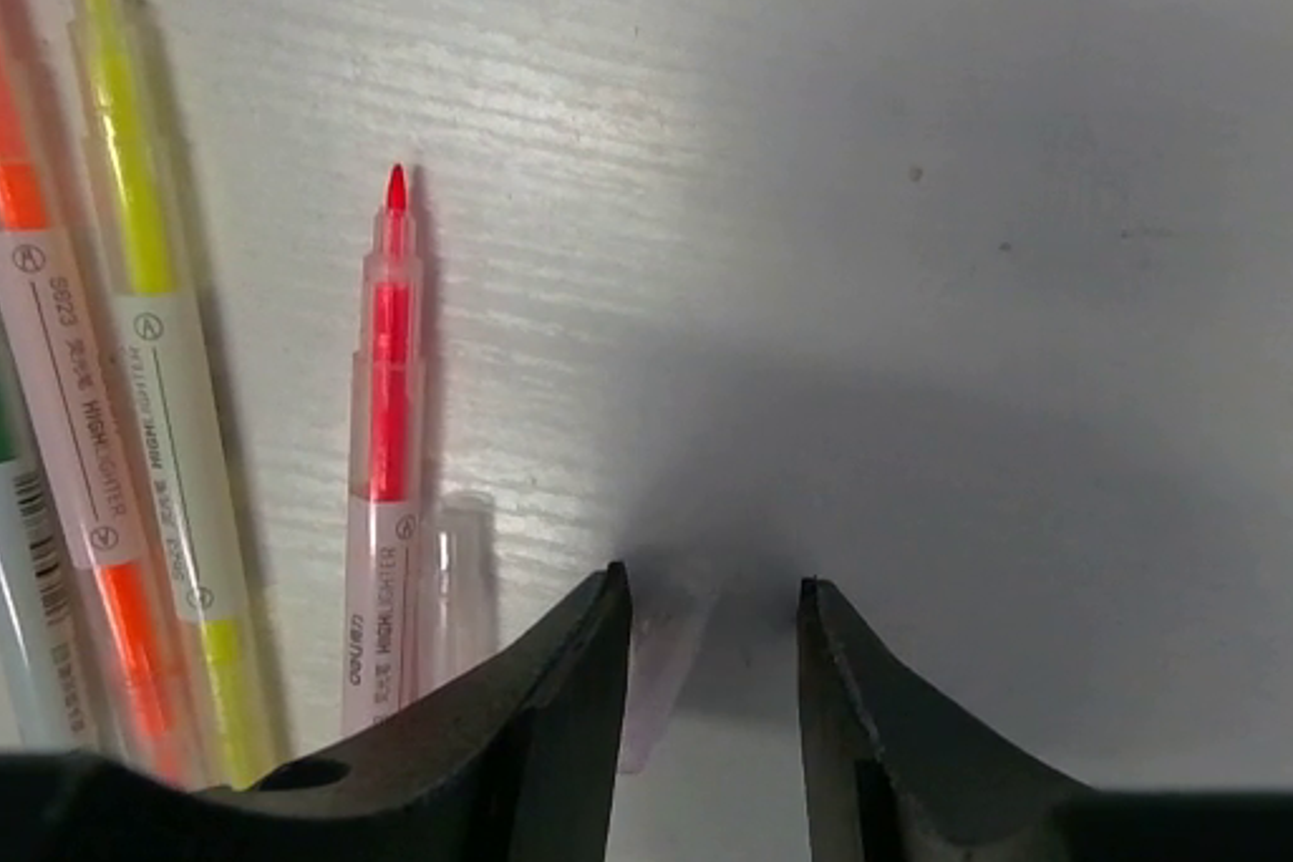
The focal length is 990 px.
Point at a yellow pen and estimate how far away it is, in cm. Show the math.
Location: (155, 296)
Edges: (121, 360), (203, 345)
Apparent span = sqrt((203 - 121)^2 + (360 - 345)^2) = 83 px
Real span ≈ 1.1 cm
Distance = focal length * real span / apparent span = 990 * 1.1 / 83 = 13.1 cm
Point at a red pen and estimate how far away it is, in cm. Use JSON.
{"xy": [389, 361], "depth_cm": 13.6}
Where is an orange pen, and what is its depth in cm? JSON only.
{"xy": [36, 278], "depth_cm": 13.3}
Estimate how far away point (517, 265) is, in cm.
13.7
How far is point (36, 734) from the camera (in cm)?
15.7
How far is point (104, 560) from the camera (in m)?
0.146
